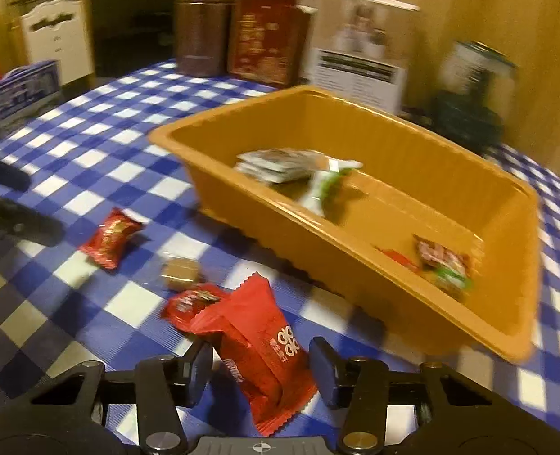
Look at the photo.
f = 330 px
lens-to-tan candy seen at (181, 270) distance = 20.5 cm.
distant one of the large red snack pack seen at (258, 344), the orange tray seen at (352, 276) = The orange tray.
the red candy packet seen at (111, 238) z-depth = 21.0 cm.
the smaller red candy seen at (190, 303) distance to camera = 18.1 cm.
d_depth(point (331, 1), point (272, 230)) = 17.1 cm.
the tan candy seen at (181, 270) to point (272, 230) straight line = 6.3 cm.
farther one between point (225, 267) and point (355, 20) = Point (355, 20).
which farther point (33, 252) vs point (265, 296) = Point (33, 252).
